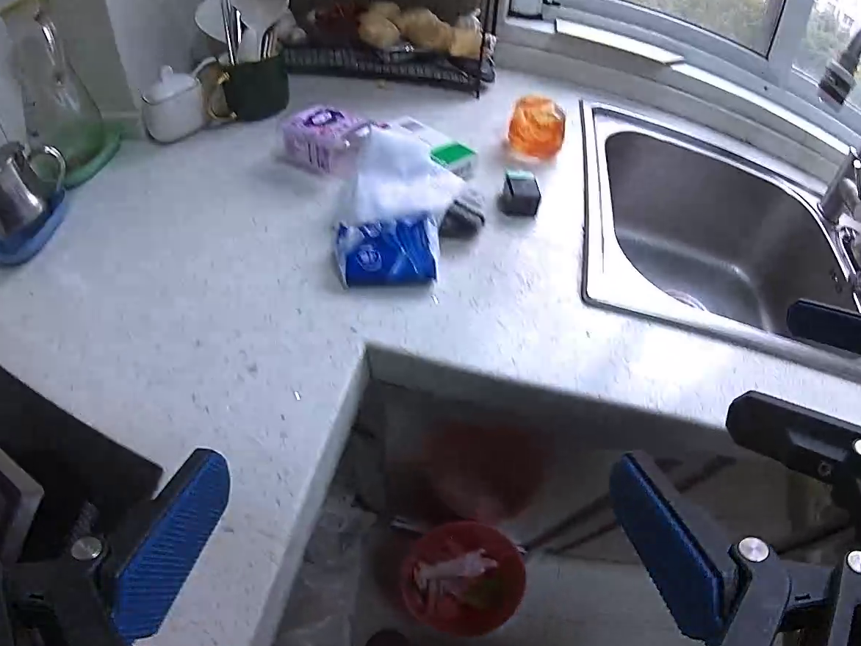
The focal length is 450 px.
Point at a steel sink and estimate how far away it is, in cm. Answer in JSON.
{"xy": [704, 239], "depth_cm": 64.8}
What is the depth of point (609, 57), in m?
0.580
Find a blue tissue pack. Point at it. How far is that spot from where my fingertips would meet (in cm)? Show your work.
Where the fingertips would meet: pixel (413, 438), depth ≈ 13.1 cm
Blue tissue pack: pixel (386, 251), depth ≈ 34.6 cm
Forward = object depth - fingertip depth = 34.6 - 13.1 = 21.5 cm
Right of the fingertips ≈ -2.2 cm
Down from the fingertips ≈ -8.8 cm
Straight-line distance = √(forward² + right² + down²) = √(21.5² + (-2.2)² + (-8.8)²) = 23.3 cm
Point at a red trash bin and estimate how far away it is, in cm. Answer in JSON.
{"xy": [463, 577], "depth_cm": 79.8}
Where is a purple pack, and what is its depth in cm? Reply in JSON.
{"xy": [319, 141], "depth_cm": 40.3}
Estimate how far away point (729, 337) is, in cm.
32.8
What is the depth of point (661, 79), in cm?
57.5
